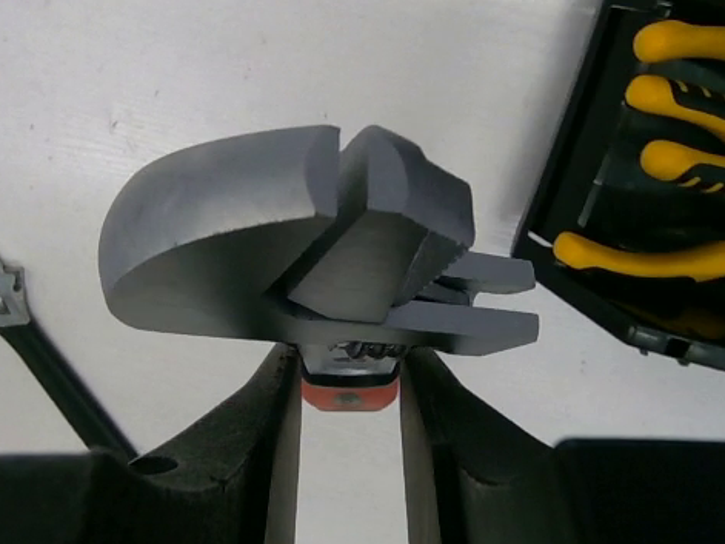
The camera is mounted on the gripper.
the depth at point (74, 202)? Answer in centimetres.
30.2
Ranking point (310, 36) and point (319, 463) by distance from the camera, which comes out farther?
point (319, 463)
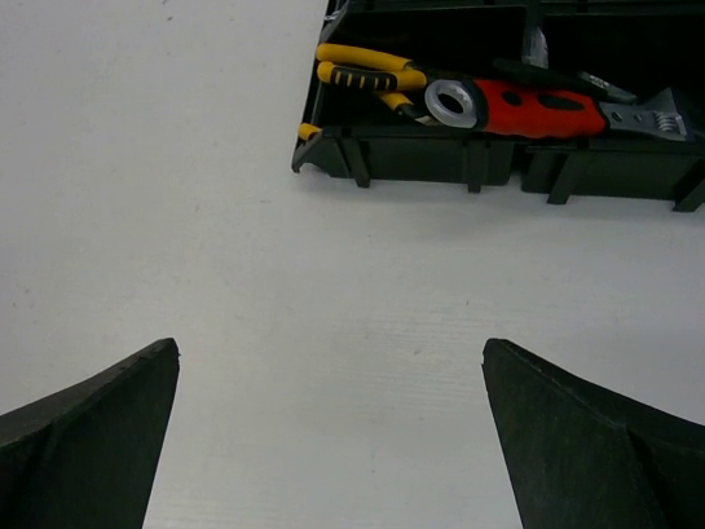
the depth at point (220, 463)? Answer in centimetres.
36.5
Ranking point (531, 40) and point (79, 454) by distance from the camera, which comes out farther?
point (531, 40)
